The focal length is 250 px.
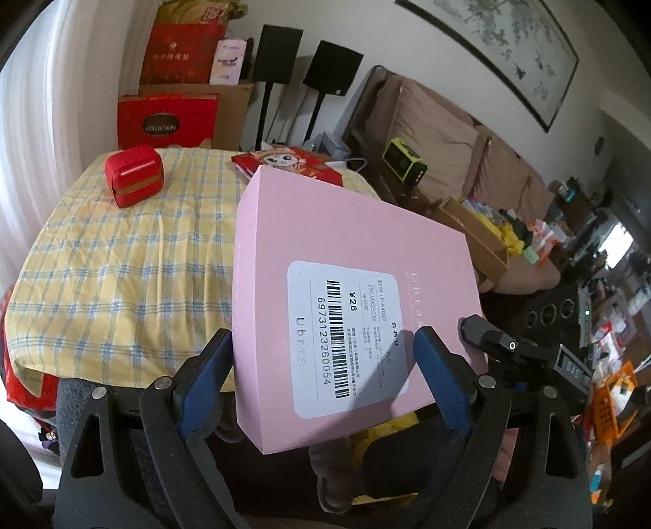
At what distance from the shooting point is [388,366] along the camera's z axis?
0.102m

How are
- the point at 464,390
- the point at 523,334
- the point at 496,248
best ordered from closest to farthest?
the point at 464,390 < the point at 523,334 < the point at 496,248

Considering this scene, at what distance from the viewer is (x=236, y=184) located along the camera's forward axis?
0.373 metres

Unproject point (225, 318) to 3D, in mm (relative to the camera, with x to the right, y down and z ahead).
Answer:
(-90, 52, 213)

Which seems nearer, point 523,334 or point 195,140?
point 523,334

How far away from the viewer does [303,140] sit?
1.146 m

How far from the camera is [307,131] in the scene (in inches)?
40.09

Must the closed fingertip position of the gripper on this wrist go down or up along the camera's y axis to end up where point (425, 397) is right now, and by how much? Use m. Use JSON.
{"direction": "down", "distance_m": 0.036}

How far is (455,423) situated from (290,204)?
103mm

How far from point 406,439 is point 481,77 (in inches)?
68.96

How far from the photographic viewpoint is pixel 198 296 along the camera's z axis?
0.711ft

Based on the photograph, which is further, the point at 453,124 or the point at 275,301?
the point at 453,124

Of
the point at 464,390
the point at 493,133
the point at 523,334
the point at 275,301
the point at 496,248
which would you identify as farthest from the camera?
the point at 493,133

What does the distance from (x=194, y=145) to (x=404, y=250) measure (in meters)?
0.719

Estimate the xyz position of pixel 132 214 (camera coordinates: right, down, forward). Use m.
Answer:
(-0.253, -0.062, 0.256)

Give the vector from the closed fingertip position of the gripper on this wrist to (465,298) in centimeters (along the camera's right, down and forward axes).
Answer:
(9.9, -0.9, 2.2)

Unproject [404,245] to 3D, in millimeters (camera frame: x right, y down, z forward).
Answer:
(44, -9, 130)

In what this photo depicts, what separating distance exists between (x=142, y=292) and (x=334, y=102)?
1.196 metres

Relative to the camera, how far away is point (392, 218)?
0.131 metres

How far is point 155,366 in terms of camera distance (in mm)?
154

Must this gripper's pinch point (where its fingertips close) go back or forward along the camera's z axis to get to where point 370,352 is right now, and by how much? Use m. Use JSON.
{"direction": "back", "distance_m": 0.032}

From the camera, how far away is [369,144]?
36.54 inches

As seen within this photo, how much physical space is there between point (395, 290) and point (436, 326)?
38mm

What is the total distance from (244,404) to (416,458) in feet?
1.281

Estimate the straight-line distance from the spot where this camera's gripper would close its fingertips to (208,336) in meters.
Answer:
0.121

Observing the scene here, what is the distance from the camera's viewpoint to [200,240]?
267 millimetres

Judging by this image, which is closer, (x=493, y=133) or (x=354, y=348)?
(x=354, y=348)
